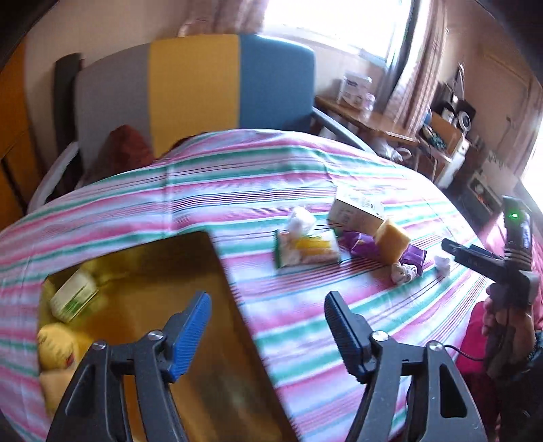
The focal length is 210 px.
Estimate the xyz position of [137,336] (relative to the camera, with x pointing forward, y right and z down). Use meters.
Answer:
(0.196, -0.157, 0.119)

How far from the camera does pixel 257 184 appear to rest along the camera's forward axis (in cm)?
40.1

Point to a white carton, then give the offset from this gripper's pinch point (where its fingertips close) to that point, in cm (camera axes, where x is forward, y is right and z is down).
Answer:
[356,211], offset (20.5, 15.5, -8.0)

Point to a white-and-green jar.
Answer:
(75, 296)

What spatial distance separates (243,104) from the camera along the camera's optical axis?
0.756 meters

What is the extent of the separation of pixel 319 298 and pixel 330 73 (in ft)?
4.564

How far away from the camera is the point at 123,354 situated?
6.1 centimetres

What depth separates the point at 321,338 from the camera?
0.228 m

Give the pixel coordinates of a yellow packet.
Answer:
[58, 343]

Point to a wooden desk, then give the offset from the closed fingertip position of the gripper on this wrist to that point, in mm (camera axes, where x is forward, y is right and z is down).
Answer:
(368, 122), offset (736, 526, -631)

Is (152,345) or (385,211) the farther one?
(385,211)

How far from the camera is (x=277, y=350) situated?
212 mm

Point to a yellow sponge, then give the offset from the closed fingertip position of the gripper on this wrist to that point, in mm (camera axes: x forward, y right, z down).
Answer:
(392, 245), offset (160, 201, -23)

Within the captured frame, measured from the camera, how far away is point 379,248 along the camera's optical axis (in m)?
0.304

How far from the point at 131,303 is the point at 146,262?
59 mm

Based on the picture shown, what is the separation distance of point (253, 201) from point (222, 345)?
0.806ft

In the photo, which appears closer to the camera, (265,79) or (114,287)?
(114,287)

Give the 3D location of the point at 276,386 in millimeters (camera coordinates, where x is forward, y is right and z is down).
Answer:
(183, 10, 159)

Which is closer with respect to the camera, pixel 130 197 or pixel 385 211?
pixel 130 197

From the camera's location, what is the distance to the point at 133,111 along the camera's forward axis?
602mm

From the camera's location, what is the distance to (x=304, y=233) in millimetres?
287

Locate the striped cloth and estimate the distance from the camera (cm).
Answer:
(238, 177), 40.5 cm

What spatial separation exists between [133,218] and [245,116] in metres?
0.705
